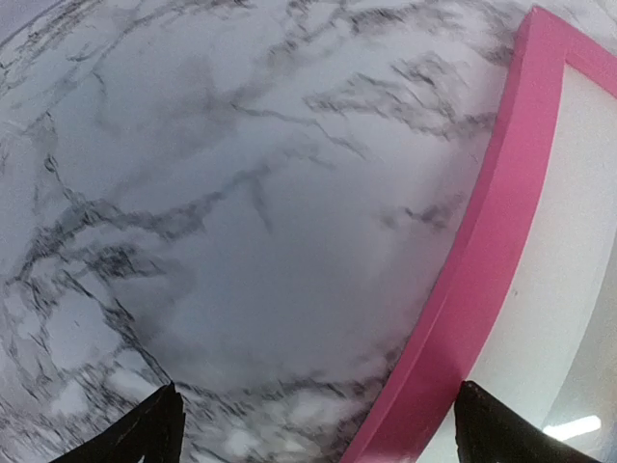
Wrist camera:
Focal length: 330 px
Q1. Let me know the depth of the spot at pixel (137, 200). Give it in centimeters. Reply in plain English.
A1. 13.1 centimeters.

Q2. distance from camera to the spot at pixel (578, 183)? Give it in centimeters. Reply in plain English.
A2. Somewhere near 11.4 centimeters.

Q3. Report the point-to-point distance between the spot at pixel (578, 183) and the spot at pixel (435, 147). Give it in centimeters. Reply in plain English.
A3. ~7.4 centimeters

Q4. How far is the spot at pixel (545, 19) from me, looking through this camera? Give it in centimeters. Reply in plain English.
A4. Close to 10.7 centimeters.

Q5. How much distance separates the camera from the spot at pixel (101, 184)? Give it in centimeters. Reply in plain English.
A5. Around 13.4 centimeters.

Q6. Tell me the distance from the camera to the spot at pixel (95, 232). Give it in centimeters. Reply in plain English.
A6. 13.2 centimeters or so.

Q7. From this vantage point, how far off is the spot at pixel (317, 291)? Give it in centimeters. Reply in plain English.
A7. Close to 12.1 centimeters.

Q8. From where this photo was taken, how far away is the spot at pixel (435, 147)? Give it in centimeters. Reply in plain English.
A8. Its depth is about 12.1 centimeters.

